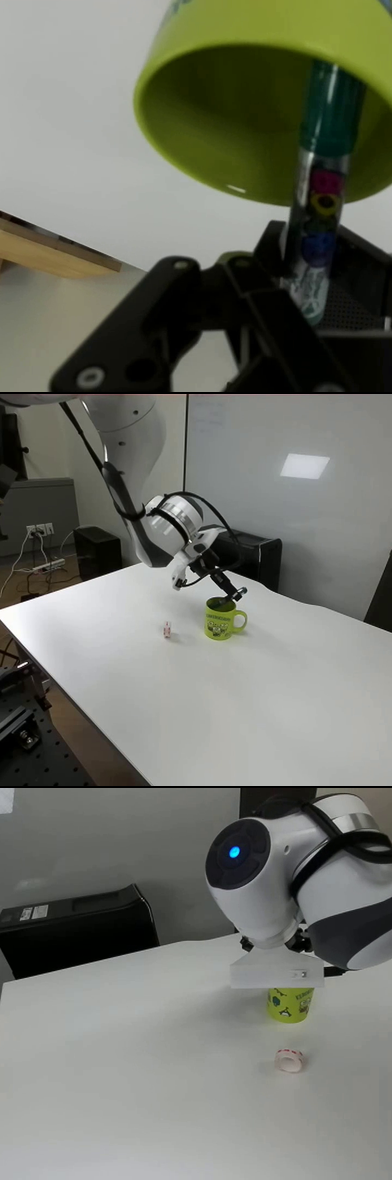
> I want to know how far the point at [328, 253] is from the marker near [325, 182].
Options: 5cm | 10cm | 3cm | 18cm
3cm
> Is the point at [376, 177] more distant from the camera than 11cm?
Options: No | Yes
Yes
> Give me the depth of the marker near [325, 182].
Options: 13cm | 26cm
13cm
> Can you see whether the point at [202, 97] or the point at [1, 301] is farther from the camera?
Options: the point at [1, 301] | the point at [202, 97]
the point at [1, 301]
> Along the viewing direction, how far away is the point at [8, 178]?
Options: 32cm | 52cm
52cm
> Which of the two, the point at [55, 208] or the point at [93, 367], is further from the camera?
Options: the point at [55, 208] | the point at [93, 367]
the point at [55, 208]
> what depth is the point at [328, 253] at
Options: 14cm | 53cm | 27cm
14cm
